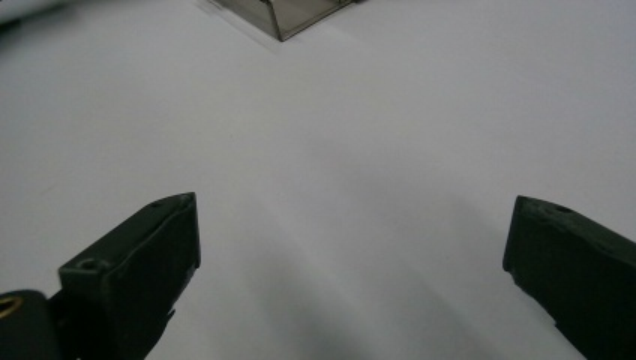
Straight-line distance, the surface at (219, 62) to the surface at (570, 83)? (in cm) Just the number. 22.3
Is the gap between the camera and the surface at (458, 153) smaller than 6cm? No.
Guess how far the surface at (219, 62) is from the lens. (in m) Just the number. 0.241
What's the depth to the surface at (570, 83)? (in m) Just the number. 0.176
